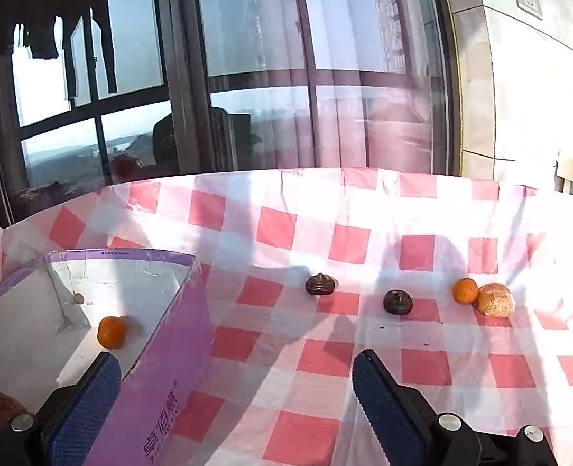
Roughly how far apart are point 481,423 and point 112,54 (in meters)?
0.849

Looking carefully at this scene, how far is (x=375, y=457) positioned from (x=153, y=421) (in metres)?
0.182

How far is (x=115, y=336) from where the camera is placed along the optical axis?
0.337 meters

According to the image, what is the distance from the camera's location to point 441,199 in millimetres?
439

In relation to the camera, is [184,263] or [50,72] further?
[50,72]

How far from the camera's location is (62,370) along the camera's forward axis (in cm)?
30.3

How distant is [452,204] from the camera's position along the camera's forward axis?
43.8 cm

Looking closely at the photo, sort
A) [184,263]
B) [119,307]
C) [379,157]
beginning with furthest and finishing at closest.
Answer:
[379,157] → [119,307] → [184,263]

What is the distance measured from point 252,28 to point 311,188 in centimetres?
37.0

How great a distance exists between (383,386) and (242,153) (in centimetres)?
58.7

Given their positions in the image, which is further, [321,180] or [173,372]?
[321,180]

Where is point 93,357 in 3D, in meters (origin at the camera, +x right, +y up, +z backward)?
(-0.235, -0.150, -0.329)

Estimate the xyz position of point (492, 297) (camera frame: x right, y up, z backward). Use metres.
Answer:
(0.290, -0.078, -0.381)

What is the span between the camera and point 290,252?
49.0cm

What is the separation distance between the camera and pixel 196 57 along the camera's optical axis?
49.8 cm

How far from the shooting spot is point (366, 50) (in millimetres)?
653

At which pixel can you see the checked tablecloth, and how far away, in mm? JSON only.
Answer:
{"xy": [342, 394], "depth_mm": 285}

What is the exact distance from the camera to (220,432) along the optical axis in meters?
0.245
